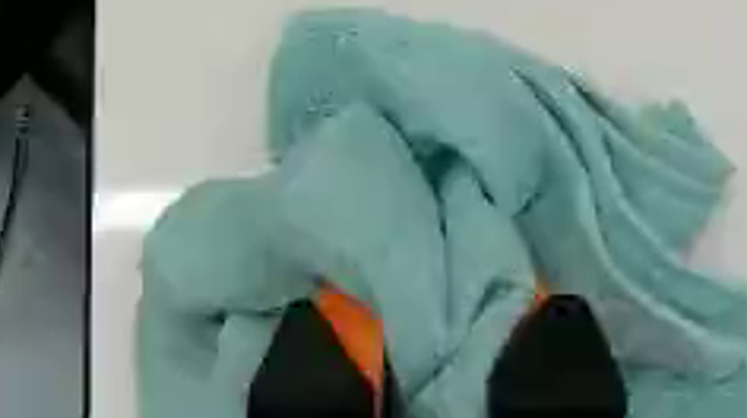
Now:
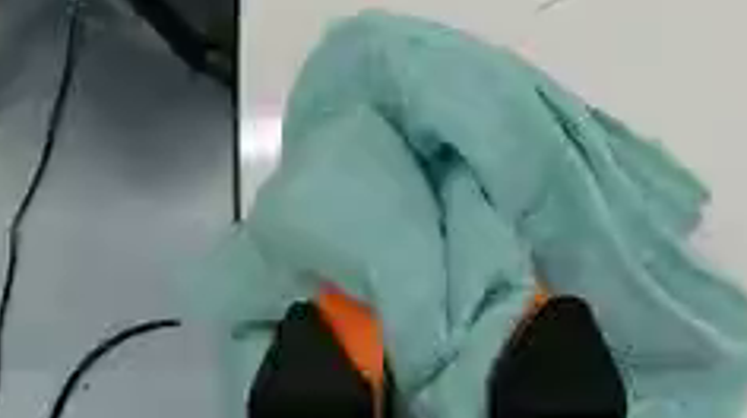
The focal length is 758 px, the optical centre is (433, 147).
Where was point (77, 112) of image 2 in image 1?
[22, 246]
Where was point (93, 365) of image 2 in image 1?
out of view
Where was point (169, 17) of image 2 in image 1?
hidden
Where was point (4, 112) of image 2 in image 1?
out of view
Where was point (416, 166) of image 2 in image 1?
moved
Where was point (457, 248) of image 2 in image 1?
moved
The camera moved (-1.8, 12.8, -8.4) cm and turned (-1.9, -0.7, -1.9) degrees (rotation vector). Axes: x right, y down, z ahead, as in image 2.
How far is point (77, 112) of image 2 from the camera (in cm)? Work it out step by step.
In image 1: (22, 246)
Lens distortion: small
With the camera's turn undone = (22, 246) rotated by (1.9, 0.7, 1.9) degrees = (33, 207)
Parallax in y = 207 - 112 = 95 px
Pixels from centre = 207 - 147 = 60 px
Depth = (focal length * move down - pixels from centre * move ahead) / parallax = (758 * 12.8 - 60 * (-8.4)) / 95 = (9702.4 - (-504)) / 95 = 10206.4 / 95 = 107.4 cm
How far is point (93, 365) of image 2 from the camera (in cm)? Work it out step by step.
In image 1: out of view, so can't triangulate
Depth by eye ~ 102.8 cm
